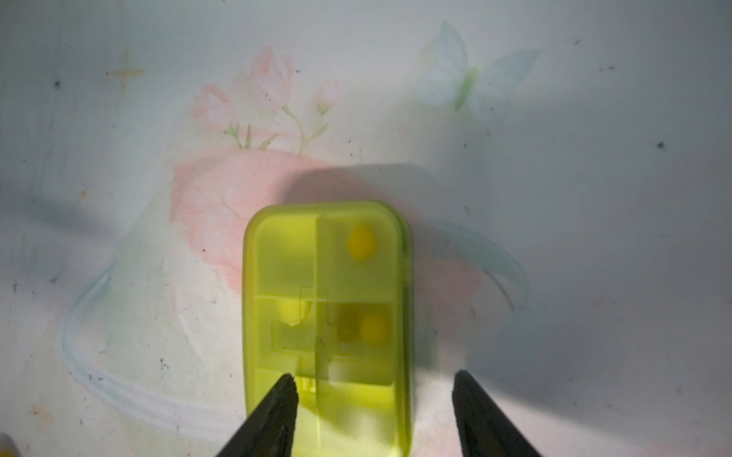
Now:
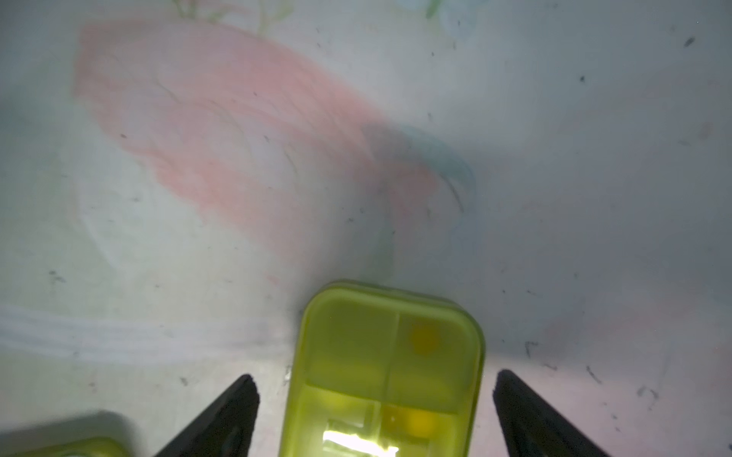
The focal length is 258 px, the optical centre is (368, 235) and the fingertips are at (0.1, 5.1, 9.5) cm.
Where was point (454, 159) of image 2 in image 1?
[499, 254]
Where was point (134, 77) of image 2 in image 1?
[209, 202]
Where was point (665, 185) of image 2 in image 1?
out of view
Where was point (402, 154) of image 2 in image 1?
[439, 250]
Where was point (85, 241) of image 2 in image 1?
[181, 336]
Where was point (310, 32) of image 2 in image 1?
[343, 144]
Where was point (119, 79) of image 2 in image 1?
[199, 205]
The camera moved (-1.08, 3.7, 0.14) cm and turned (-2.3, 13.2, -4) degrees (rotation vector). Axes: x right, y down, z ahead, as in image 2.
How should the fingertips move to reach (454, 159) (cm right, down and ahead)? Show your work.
In image 1: (499, 254)
Lens distortion: small
With the camera's turn undone = (499, 254) rotated by (2.3, -13.2, 4) degrees = (430, 249)
Shift in y = 249 − 159 = 90 px
Pixels from centre = 249 − 235 = 14 px
Depth = (focal length × move down − pixels from centre × move ahead) / shift = (258 × 3.7 − 14 × 0.14) / 90 = (954.6 − 1.96) / 90 = 952.64 / 90 = 10.6 cm
Right of the camera ≈ 3.5 cm
Down from the camera ≈ -2.9 cm
Offset = (right, down, depth) − fingertips = (3.5, -2.9, 10.6) − (0.1, 5.1, 9.5) = (3.4, -8.0, 1.1) cm
Would closing now pinch that exact spot? no
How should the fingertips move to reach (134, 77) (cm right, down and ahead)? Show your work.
In image 1: (209, 202)
Lens distortion: small, but non-square pixels can throw off triangulation
Depth ≈ 11.6 cm
Right of the camera ≈ -10.6 cm
Down from the camera ≈ -6.7 cm
Offset = (right, down, depth) − fingertips = (-10.6, -6.7, 11.6) − (0.1, 5.1, 9.5) = (-10.7, -11.8, 2.1) cm
Would closing now pinch that exact spot? no
